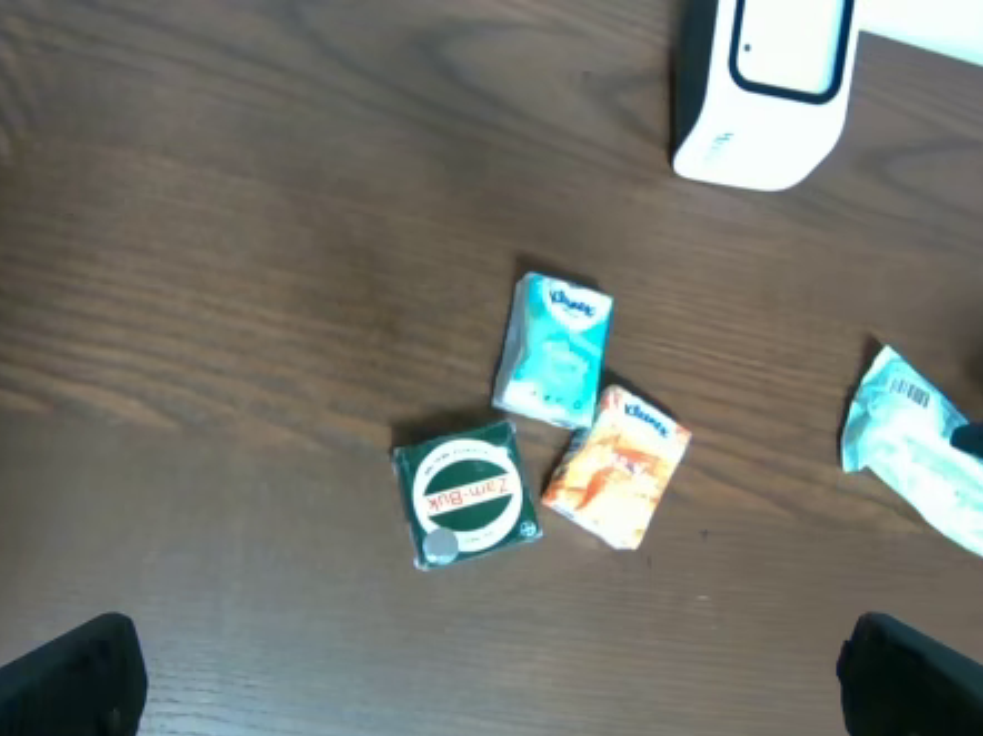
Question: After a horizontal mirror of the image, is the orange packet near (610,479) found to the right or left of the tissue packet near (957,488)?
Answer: right

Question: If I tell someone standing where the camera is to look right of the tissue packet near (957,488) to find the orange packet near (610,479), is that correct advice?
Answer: no

